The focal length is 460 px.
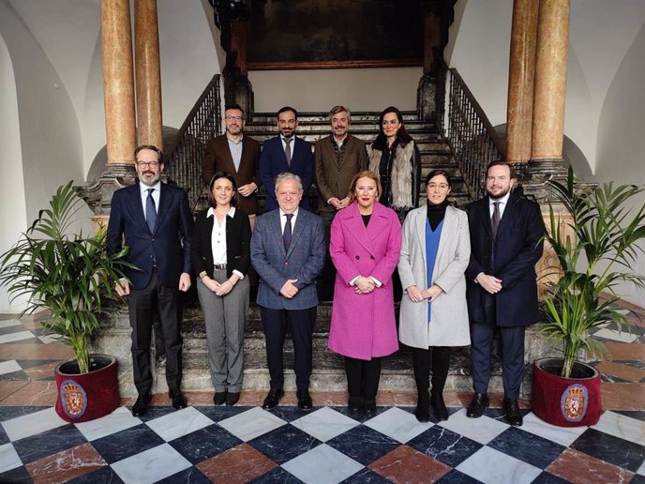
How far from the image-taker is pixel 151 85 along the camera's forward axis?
464 cm

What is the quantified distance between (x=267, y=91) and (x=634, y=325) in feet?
23.6

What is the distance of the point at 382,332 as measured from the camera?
2848 mm

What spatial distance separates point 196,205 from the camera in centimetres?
530

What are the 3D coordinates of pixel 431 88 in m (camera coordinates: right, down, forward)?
(1.77, -2.48, 7.36)

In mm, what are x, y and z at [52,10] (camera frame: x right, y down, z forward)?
(-3494, -2986, 5879)

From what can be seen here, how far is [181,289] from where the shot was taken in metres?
3.06

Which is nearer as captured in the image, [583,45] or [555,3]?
[555,3]

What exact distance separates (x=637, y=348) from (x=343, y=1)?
314 inches

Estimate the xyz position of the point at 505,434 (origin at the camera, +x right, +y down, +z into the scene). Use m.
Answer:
(1.10, 1.16, 2.73)

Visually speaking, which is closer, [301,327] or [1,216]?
[301,327]

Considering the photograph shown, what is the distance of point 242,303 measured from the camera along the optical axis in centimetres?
309

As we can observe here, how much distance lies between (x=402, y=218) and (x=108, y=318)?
2.36m

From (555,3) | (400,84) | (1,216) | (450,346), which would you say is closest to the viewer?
(450,346)

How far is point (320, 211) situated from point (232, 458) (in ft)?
6.53

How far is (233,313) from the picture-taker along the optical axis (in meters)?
3.06

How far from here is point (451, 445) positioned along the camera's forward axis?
2.62m

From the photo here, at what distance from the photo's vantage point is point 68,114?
6.97 meters

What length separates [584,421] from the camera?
2.81 metres

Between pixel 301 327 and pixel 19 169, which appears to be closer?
pixel 301 327

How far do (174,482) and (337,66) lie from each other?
326 inches

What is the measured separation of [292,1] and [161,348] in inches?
316

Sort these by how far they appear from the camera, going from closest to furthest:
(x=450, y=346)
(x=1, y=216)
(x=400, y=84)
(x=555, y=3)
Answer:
(x=450, y=346)
(x=555, y=3)
(x=1, y=216)
(x=400, y=84)
